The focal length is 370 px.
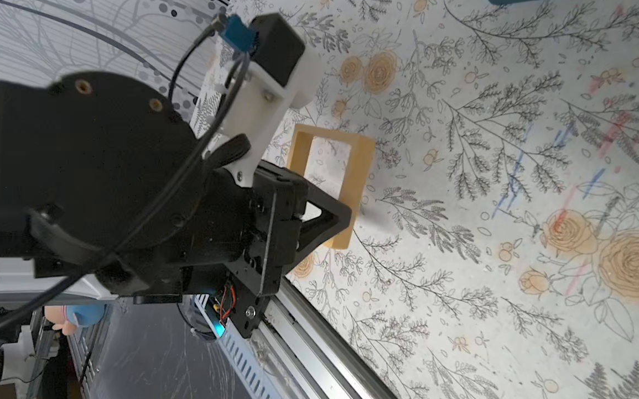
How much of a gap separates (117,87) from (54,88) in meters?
0.02

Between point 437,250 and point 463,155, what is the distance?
7.8cm

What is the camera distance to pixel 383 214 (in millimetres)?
360

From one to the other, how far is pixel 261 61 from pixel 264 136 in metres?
0.04

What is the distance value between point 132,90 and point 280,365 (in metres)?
0.35

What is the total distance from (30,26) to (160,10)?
184mm

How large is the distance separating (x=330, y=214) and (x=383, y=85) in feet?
0.53

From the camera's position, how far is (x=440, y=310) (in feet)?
1.00

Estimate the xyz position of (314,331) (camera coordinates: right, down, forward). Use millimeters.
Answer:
(-5, 135, 391)

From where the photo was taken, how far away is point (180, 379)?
559mm

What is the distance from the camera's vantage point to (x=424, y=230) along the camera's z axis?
0.33 m

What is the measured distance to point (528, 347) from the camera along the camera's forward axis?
258 mm

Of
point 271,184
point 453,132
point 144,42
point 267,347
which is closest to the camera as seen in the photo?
point 271,184

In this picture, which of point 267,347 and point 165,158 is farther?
point 267,347

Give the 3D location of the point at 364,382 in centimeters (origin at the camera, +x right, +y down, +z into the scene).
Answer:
(4.3, 16.4, 34.2)

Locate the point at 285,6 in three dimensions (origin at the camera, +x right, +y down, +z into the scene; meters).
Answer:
(-0.046, -0.237, 0.518)

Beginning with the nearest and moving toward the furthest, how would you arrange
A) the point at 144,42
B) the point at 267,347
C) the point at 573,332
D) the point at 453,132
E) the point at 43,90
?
1. the point at 43,90
2. the point at 573,332
3. the point at 453,132
4. the point at 267,347
5. the point at 144,42

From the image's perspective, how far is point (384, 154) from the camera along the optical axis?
0.37 metres

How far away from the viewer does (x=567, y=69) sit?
0.28 meters

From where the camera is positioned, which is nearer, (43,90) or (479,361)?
(43,90)

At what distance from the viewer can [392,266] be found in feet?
1.13

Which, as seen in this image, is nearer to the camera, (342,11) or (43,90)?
(43,90)

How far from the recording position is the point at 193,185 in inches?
5.96
